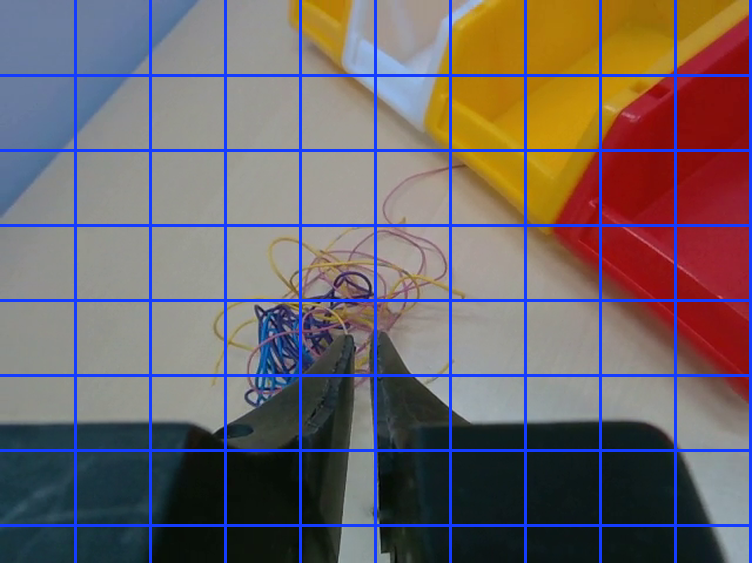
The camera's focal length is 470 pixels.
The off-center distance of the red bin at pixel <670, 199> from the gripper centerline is 0.16m to the right.
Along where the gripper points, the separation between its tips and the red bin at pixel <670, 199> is 0.11m.
